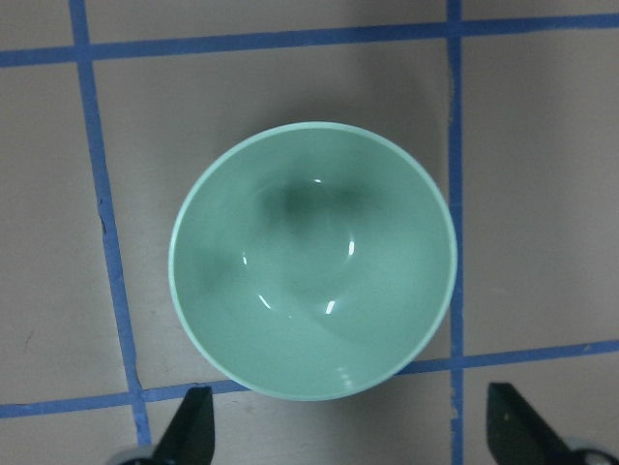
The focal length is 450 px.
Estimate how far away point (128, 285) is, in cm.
31.5
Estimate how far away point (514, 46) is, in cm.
30.2
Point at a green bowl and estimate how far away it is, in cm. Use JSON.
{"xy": [312, 249], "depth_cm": 30.7}
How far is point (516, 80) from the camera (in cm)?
30.6
